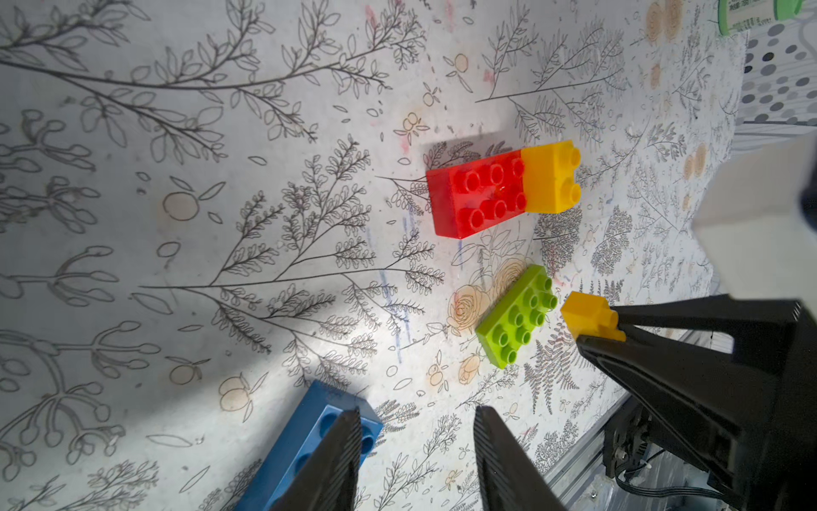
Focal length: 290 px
If the blue brick at pixel (324, 401) were nudged slightly to the right from the camera's view, would the blue brick at pixel (324, 401) and the red rectangular plastic brick at pixel (475, 192) end up closer together or further apart?
Closer together
After releasing the blue brick at pixel (324, 401), which way in the camera image should the wrist move to get to the red rectangular plastic brick at pixel (475, 192), right or left?
Right
If you slide a sheet of paper down over the printed photo from its top edge, which of the lime-green studded brick at pixel (517, 314) or the blue brick at pixel (324, 401) gets hidden first?
The lime-green studded brick
In pixel coordinates where y counts downward from the top row, which of the blue brick at pixel (324, 401) or the lime-green studded brick at pixel (517, 314) has the smaller y value?
The lime-green studded brick
